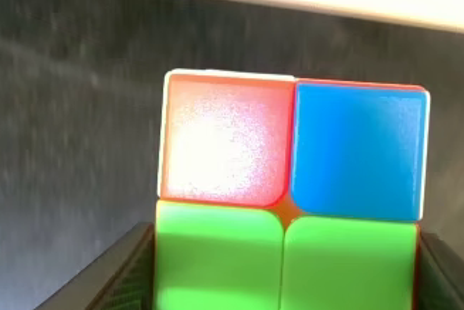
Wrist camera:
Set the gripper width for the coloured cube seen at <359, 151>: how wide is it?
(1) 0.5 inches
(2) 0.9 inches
2
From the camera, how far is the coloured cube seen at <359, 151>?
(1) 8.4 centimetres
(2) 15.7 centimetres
1
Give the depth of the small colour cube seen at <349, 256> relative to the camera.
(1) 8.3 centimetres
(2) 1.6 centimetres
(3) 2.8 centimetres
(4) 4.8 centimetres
1
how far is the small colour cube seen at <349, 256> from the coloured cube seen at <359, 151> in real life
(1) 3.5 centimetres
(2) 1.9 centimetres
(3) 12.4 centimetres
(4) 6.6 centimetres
2
